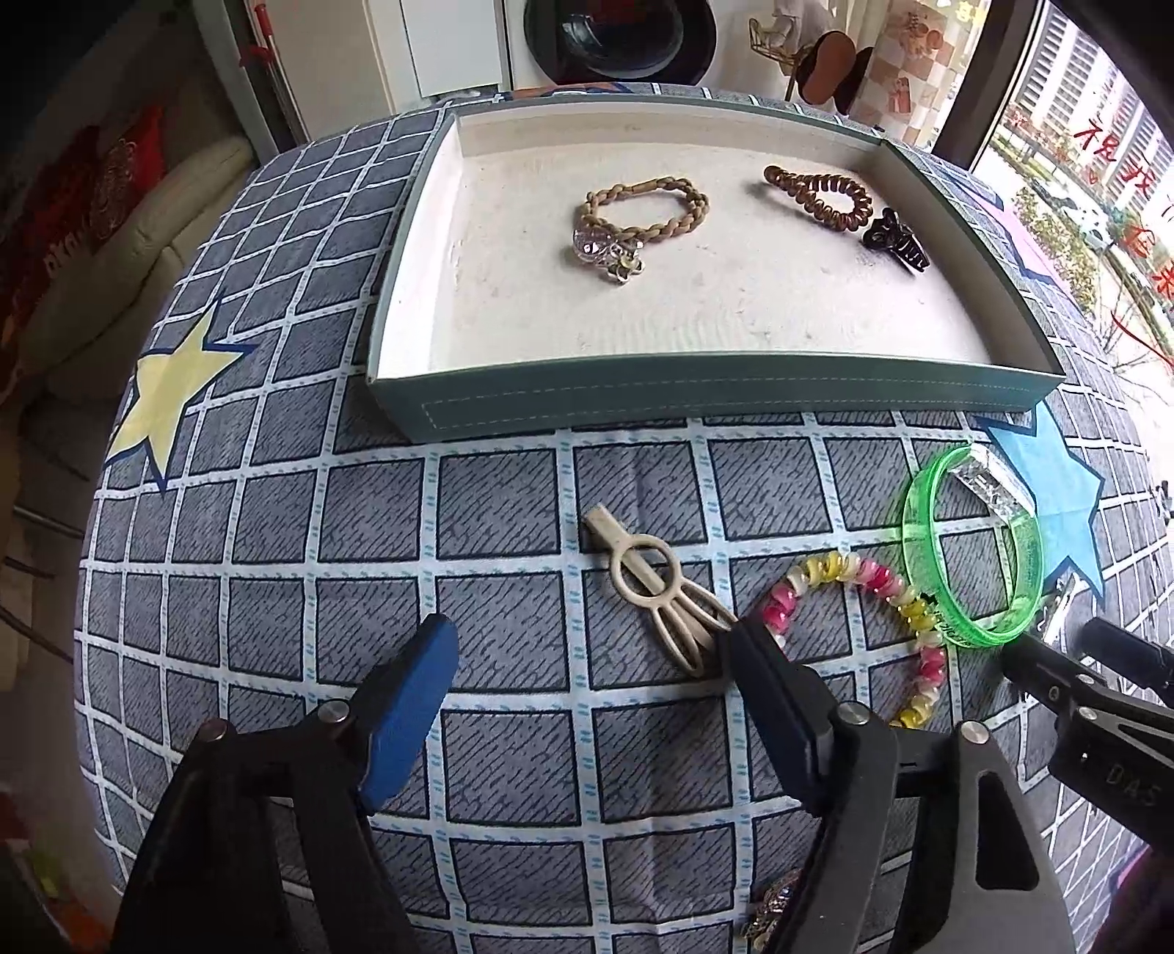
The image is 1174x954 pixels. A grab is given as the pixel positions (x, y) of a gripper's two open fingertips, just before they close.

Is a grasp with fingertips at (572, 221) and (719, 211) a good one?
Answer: No

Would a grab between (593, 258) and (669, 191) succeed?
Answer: No

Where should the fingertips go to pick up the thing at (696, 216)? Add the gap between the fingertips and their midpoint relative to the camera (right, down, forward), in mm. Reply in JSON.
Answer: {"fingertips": [[578, 195], [699, 252]], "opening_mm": 69, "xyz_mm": [19, -126, 174]}

